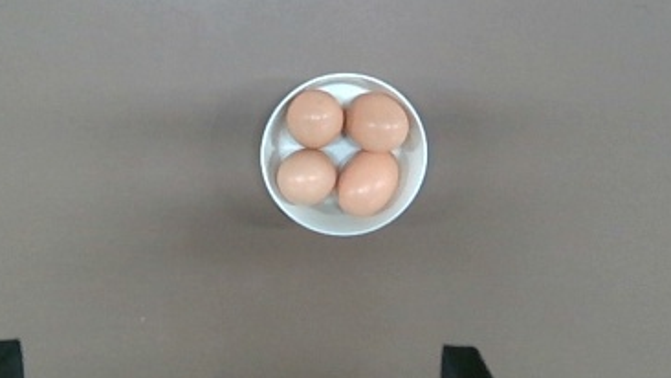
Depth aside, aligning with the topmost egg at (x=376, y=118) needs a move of eight centimetres right and one centimetre up.
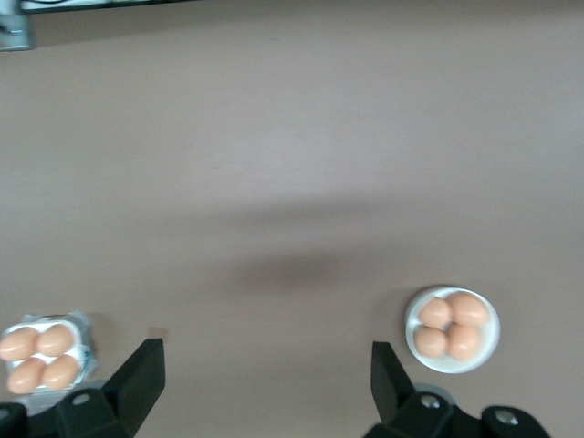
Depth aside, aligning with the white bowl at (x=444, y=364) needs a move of twenty-two centimetres right and eighteen centimetres down.
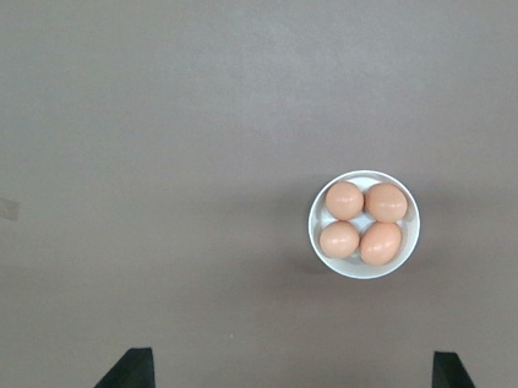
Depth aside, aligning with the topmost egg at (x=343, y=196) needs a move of three centimetres right and one centimetre up.
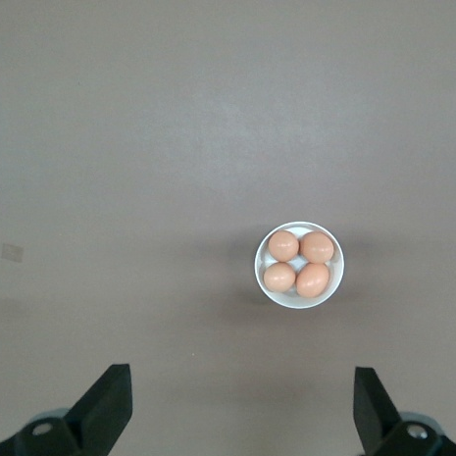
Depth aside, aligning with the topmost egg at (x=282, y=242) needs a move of three centimetres right and one centimetre up.
